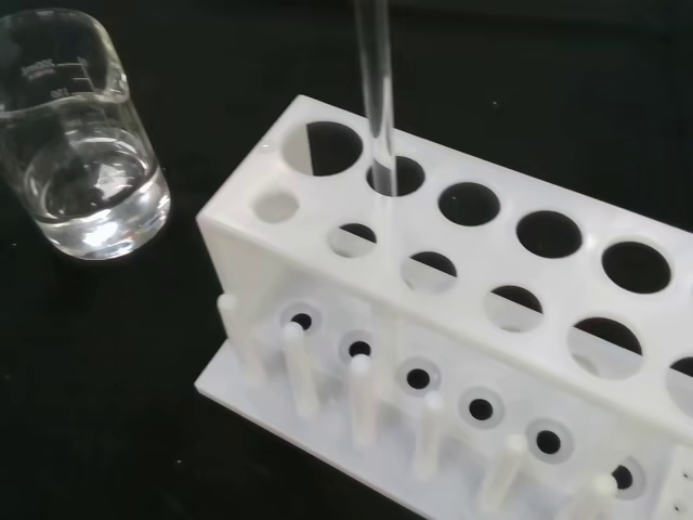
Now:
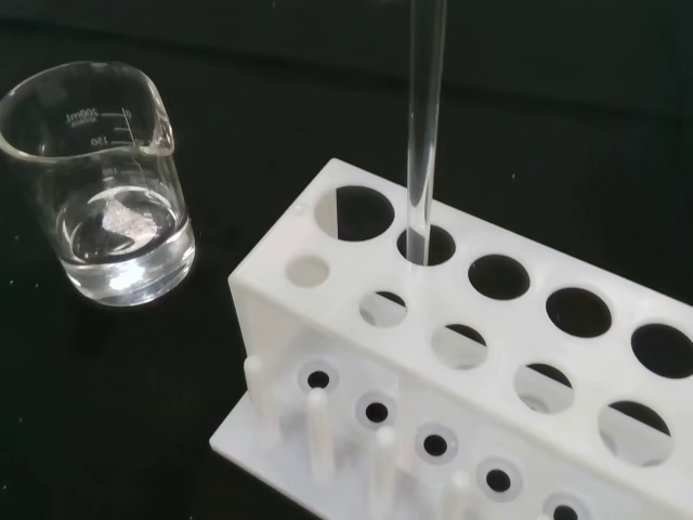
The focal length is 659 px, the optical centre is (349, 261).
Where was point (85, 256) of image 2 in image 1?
[59, 212]
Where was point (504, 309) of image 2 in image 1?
[472, 234]
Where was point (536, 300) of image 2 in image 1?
[505, 224]
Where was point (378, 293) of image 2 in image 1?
[348, 226]
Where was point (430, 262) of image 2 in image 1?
[399, 193]
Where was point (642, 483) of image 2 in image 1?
[611, 394]
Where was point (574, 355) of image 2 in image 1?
[543, 276]
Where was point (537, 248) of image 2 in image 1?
[508, 174]
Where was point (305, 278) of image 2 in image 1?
[275, 214]
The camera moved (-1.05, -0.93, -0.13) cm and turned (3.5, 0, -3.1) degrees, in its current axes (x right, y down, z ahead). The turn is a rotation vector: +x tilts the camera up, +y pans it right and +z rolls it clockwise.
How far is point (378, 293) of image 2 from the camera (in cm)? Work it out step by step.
In image 1: (348, 226)
Lens distortion: small
Without the rotation = (348, 226) rotated by (-3.5, 0, 3.1) degrees = (349, 266)
Disparity in x = 349 - 378 = -29 px
Pixels from centre = 349 - 349 = 0 px
Depth = (focal length × move right - pixels from centre × move ahead) / disparity = (659 × (-1.05) - 0 × (-0.13)) / (-29) = (-691.95 - 0) / (-29) = -691.95 / (-29) = 23.9 cm
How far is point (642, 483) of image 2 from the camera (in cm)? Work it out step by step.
In image 1: (611, 394)
Lens distortion: small
Without the rotation = (611, 394) rotated by (-3.5, 0, 3.1) degrees = (606, 451)
Disparity in x = 606 - 642 = -36 px
Pixels from centre = 606 - 349 = 257 px
Depth = (focal length × move right - pixels from centre × move ahead) / disparity = (659 × (-1.05) - 257 × (-0.13)) / (-36) = (-691.95 - (-33.41)) / (-36) = -658.54 / (-36) = 18.3 cm
